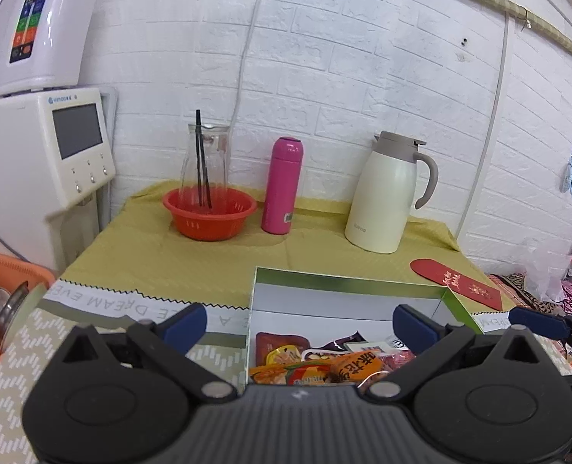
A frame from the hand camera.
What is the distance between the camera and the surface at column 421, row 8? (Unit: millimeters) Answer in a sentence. Relative to the camera, the surface at column 421, row 8 sits at a depth of 483 mm.
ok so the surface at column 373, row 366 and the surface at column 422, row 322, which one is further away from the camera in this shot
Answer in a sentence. Looking at the surface at column 373, row 366 and the surface at column 422, row 322, the one further back is the surface at column 373, row 366.
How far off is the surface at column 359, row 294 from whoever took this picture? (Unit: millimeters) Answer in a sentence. The surface at column 359, row 294 has a depth from the camera of 363 mm.
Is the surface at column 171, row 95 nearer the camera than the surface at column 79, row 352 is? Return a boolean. false
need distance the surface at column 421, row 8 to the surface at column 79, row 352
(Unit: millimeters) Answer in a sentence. Between the surface at column 421, row 8 and the surface at column 79, row 352, the distance is 826 mm.
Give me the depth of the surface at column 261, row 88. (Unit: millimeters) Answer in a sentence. The estimated depth of the surface at column 261, row 88 from the camera is 566 mm.
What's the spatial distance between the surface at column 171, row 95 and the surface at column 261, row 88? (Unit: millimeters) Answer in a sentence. In the real scene, the surface at column 171, row 95 and the surface at column 261, row 88 are separated by 203 mm, point to point.
